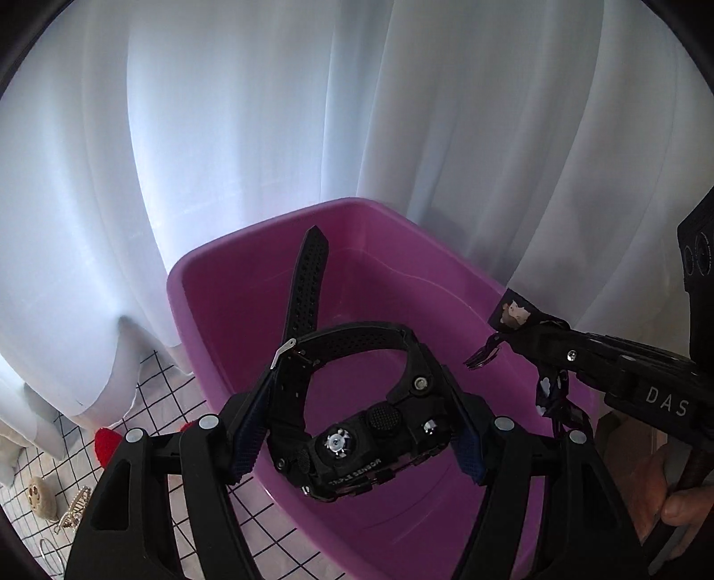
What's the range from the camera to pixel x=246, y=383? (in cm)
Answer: Roughly 31.0 centimetres.
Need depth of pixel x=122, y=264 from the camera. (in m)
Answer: Close to 0.177 metres.
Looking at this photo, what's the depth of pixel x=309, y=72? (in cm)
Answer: Roughly 20.4 centimetres.
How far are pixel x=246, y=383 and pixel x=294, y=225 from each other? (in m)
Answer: Looks like 0.199 metres.
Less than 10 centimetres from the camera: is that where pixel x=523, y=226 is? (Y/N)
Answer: N
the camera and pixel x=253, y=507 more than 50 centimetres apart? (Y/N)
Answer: N
